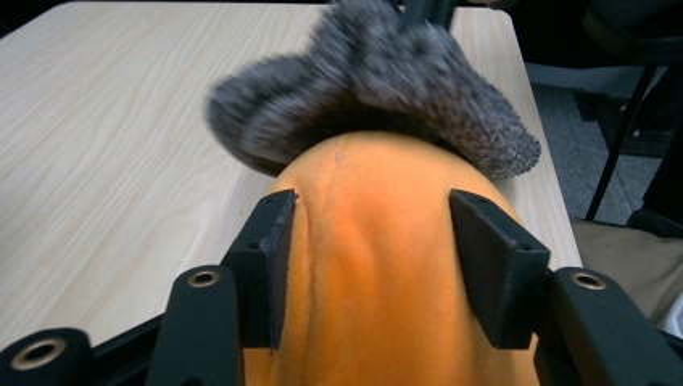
**Question:** From the viewpoint of this shot, is the point at 603,100 under 200 cm away?
**Answer:** yes

**Question:** Answer this for the image: the point at 575,95 closer to the camera than the point at 645,182?
**Answer:** no

**Question:** Could you estimate how far the point at 184,227 is from the camera (centimetres)?
**Answer:** 22.5 cm

**Question:** I'm trying to figure out how much farther back the point at 635,28 is than the point at 595,275. Any idea (centimetres)?
**Answer:** 18.8 cm

**Question:** What distance is the point at 364,16 from the camera at (centimetres)?
**Answer:** 11.9 cm

